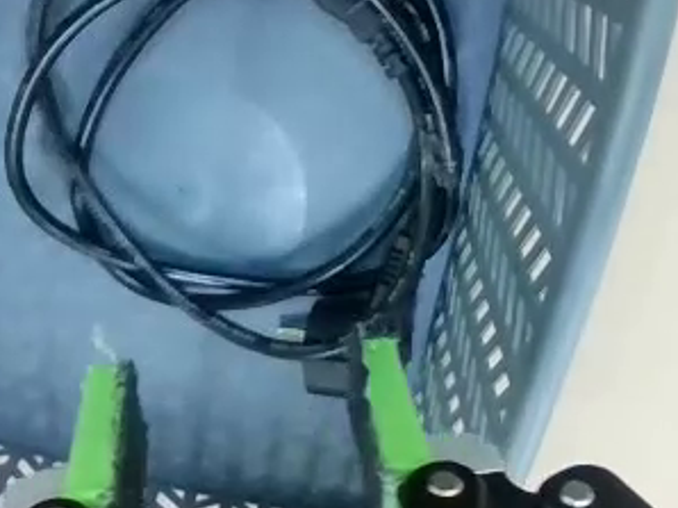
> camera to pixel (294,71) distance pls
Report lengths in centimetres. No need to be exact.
28 centimetres.
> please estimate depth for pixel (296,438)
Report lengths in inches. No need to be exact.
14 inches.
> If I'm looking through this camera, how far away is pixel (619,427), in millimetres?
338 millimetres.
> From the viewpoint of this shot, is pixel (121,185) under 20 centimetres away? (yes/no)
No.
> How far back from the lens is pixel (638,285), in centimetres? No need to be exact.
31 centimetres.
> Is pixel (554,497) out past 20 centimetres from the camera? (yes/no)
No.
